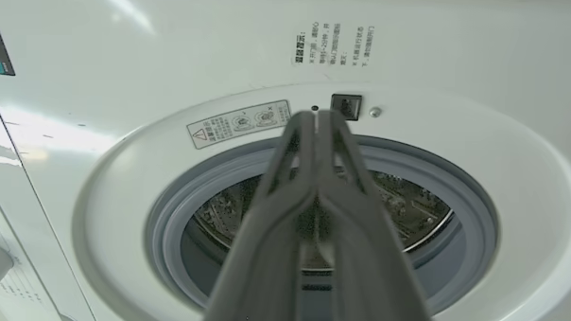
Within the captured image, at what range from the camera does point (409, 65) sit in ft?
0.953

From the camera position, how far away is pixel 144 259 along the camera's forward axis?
0.498 metres

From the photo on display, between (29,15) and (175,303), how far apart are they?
0.378 metres

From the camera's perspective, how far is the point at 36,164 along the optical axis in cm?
37.4

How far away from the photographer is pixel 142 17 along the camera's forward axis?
274 mm

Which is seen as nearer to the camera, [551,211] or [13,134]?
[13,134]

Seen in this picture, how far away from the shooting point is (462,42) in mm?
277

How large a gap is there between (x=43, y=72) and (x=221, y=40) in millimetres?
122

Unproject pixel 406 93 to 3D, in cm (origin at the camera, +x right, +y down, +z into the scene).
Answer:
(8.7, -4.8, 32.9)

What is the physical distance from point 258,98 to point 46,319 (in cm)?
41.3

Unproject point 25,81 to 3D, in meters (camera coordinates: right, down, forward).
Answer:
(-0.172, -0.052, 0.314)

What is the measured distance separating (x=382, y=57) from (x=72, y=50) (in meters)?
0.195

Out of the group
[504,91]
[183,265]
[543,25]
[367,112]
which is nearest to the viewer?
[543,25]

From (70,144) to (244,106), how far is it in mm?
131

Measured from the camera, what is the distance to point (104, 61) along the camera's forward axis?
0.979 ft

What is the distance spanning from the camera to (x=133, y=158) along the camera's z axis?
15.17 inches

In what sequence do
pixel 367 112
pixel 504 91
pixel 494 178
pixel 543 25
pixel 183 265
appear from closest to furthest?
pixel 543 25
pixel 504 91
pixel 367 112
pixel 494 178
pixel 183 265

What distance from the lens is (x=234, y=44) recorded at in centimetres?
28.5

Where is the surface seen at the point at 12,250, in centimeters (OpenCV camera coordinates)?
(-26.1, 8.5, 47.3)

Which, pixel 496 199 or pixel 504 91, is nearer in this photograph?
pixel 504 91

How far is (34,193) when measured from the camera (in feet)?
1.315

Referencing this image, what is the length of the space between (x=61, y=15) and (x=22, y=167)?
0.155 metres

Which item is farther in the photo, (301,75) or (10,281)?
(10,281)
